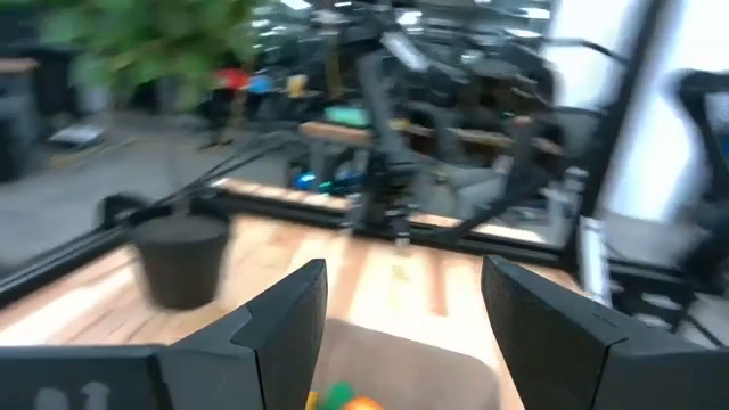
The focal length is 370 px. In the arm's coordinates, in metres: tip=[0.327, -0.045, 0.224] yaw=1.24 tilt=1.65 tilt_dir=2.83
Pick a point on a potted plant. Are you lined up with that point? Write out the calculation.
Potted plant: pixel (142, 40)
Where the gripper would land if it went straight down: below the image
Error right in the image ≈ -0.212 m
Error up in the image ≈ 0.225 m
Image right, in the arm's axes = (cos(yaw), sin(yaw)) = (cos(1.24), sin(1.24)) = (0.325, 0.946)
Image up, in the arm's axes = (-sin(yaw), cos(yaw)) = (-0.946, 0.325)
Move = error right · image right + error up · image up = -0.212 · (0.325, 0.946) + 0.225 · (-0.946, 0.325) = (-0.282, -0.127) m
New position = tip + move = (0.327, -0.045) + (-0.282, -0.127) = (0.045, -0.172) m
Distance to move = √((-0.282)² + (-0.127)²) = 0.309 m
Lined up (within 0.02 m)? 0.309 ≥ 0.02, so no
